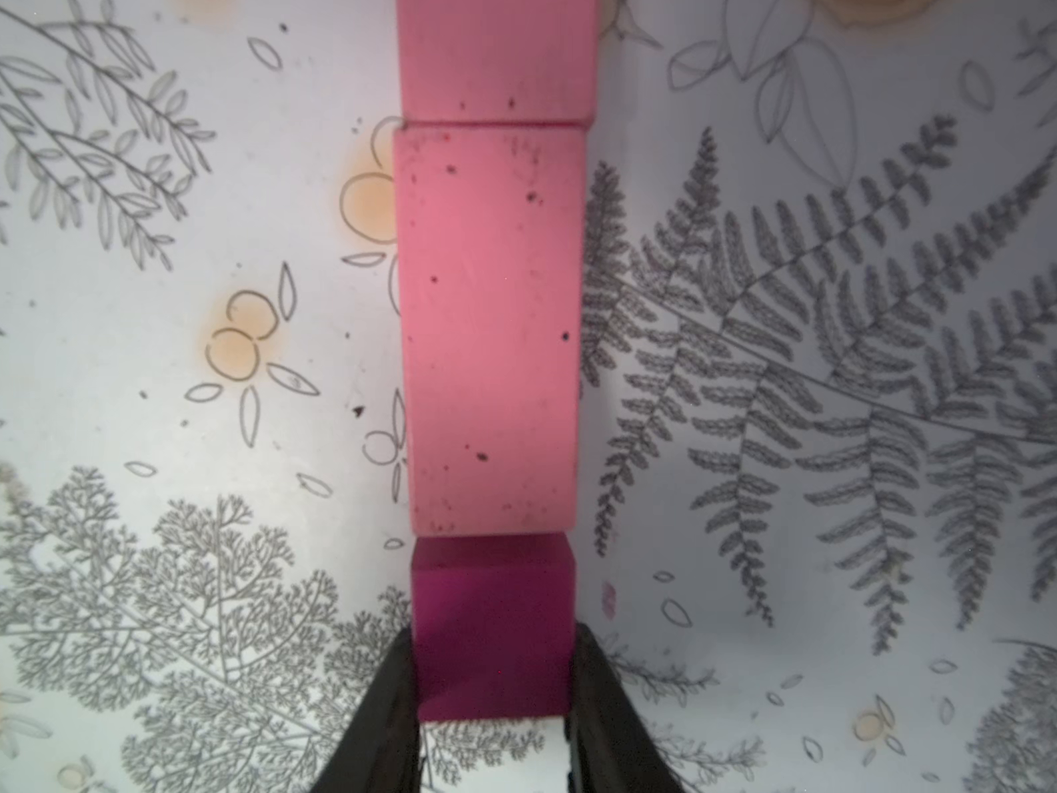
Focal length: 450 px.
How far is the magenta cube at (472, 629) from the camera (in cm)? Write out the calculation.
Physical size ~ 2.9 cm
Endpoints: (412, 631), (574, 626)
Size in the image = sqrt((574 - 412)**2 + (631 - 626)**2) = 162 px
Distance = focal length * physical size / size in the image = 450 * 2.9 / 162 = 8.1 cm
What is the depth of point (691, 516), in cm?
9.6
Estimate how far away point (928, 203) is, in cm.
8.6
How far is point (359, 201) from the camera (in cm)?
8.1
